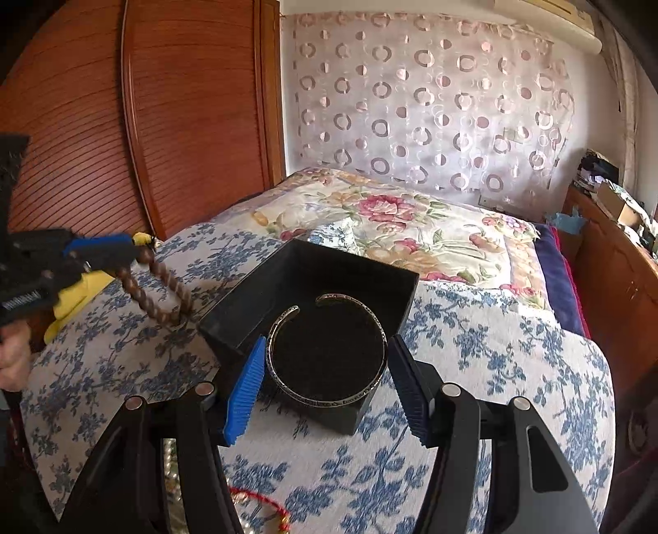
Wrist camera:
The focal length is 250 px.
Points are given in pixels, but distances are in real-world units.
From the spot at pixel (x=230, y=321) to the spot at pixel (x=355, y=469) it is 0.148 metres.
The spot at pixel (x=258, y=318) and the spot at pixel (x=365, y=120) are 1.994 metres apart.
The camera is separated from the spot at pixel (x=365, y=120) by 1.713 metres.
From the lens, the spot at pixel (x=494, y=340) is about 0.204 metres away.
In the comparison between the spot at pixel (x=476, y=387) and the spot at pixel (x=258, y=318), the closer to the camera is the spot at pixel (x=476, y=387).
Looking at the spot at pixel (x=517, y=166) and the spot at pixel (x=230, y=321), what sits nearer the lens is the spot at pixel (x=230, y=321).
